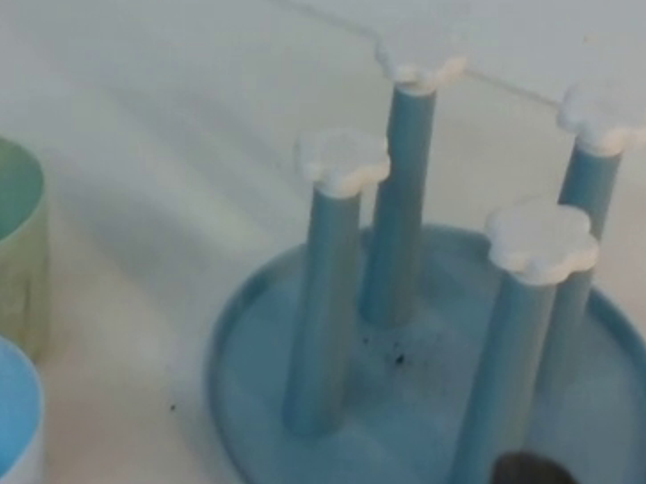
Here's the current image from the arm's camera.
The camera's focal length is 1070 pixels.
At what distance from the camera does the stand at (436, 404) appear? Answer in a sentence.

The z-distance from the camera to the stand at (436, 404) is 18.5 inches.

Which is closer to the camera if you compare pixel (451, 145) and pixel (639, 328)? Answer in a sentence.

Of pixel (451, 145) and pixel (639, 328), the lower depth value goes to pixel (639, 328).

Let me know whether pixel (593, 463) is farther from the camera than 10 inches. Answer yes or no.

yes

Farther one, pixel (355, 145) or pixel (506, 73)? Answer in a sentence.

Between pixel (506, 73) and pixel (355, 145), the one that lies farther from the camera is pixel (506, 73).

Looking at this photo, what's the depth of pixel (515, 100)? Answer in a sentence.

From the viewpoint of this photo, pixel (515, 100) is 24.8 inches away.

